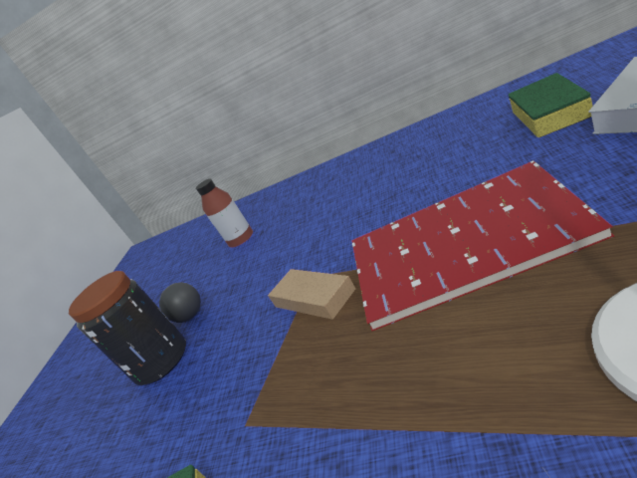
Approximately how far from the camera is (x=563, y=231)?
43.8cm

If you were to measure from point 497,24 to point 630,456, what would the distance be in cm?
80.3

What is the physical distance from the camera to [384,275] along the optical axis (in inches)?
20.18

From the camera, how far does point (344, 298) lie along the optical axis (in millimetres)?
524

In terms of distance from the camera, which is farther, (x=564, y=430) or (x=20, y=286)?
(x=20, y=286)

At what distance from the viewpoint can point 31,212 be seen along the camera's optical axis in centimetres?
84.7

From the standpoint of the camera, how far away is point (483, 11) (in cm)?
85.1

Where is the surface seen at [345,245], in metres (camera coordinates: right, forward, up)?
(0.037, 0.626, -0.009)

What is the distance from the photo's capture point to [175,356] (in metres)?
0.577

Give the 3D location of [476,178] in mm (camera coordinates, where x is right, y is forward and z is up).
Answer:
(208, 607, 79)

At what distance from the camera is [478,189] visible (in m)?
0.562

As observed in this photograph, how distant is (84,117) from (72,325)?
0.465 m

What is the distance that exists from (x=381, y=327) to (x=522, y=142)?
1.132 feet

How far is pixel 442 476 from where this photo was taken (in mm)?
321

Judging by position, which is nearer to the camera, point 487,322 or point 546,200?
point 487,322

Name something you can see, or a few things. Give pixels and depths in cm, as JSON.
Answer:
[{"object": "box", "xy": [313, 293], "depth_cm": 53.1}, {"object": "book", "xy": [472, 243], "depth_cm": 48.6}, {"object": "bottle", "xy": [224, 214], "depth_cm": 75.9}, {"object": "sponge", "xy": [550, 105], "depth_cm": 60.2}]

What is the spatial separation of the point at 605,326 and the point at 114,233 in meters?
0.964

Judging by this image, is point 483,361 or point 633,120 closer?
point 483,361
